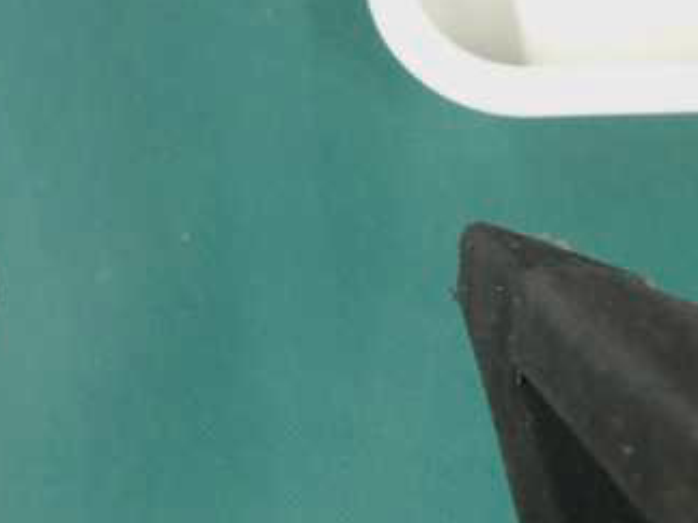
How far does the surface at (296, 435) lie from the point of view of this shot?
12.0 in
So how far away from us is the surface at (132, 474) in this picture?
11.7 in
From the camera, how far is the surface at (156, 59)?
13.0 in
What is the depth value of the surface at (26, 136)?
12.6 in
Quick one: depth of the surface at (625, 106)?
11.5 in
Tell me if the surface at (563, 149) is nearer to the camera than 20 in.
yes
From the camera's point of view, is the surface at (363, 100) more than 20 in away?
no
